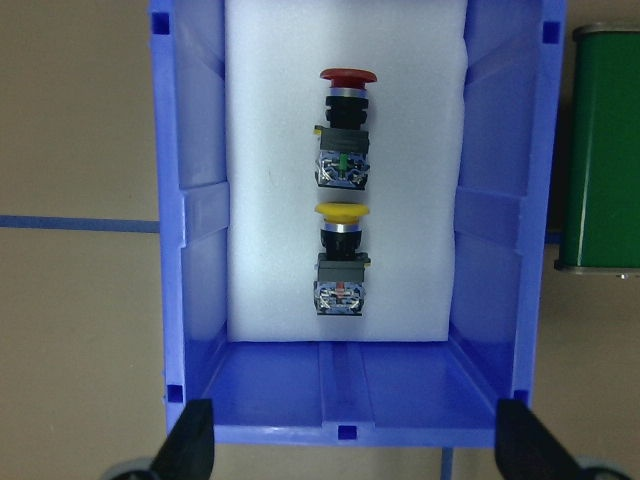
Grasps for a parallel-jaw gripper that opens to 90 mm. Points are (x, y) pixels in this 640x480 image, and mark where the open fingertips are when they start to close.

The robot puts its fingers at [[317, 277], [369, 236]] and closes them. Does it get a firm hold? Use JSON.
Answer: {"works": false, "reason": "finger_hits_object"}

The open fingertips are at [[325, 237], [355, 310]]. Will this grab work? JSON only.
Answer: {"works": false, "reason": "finger_hits_object"}

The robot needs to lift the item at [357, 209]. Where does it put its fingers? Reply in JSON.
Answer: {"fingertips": [[303, 256], [383, 256]]}

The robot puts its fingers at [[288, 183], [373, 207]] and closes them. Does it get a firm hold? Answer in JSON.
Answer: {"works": false, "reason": "slips"}

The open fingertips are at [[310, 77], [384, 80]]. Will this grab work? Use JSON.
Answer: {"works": true}

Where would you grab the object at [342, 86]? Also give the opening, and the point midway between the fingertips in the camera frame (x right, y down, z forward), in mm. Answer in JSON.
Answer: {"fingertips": [[298, 130], [382, 135]], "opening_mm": 59, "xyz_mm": [13, -77, 328]}

